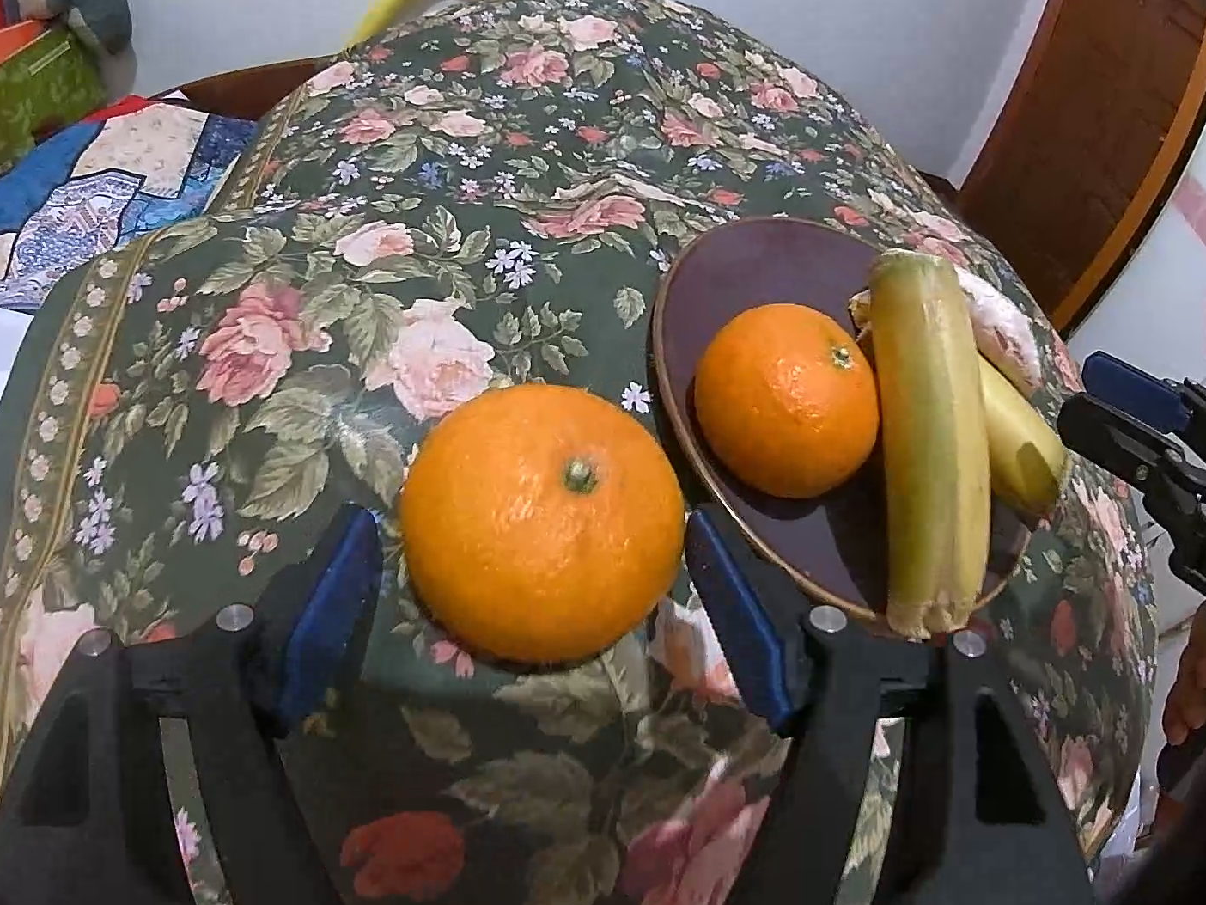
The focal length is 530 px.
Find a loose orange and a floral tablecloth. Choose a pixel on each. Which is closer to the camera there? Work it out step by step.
Loose orange: pixel (541, 522), depth ≈ 9.5 cm
Floral tablecloth: pixel (327, 302), depth ≈ 17.8 cm
Compare the depths: 9.5 < 17.8
Closer to the camera: loose orange
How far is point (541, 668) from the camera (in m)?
0.118
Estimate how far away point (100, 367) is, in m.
0.178
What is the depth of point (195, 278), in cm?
19.6
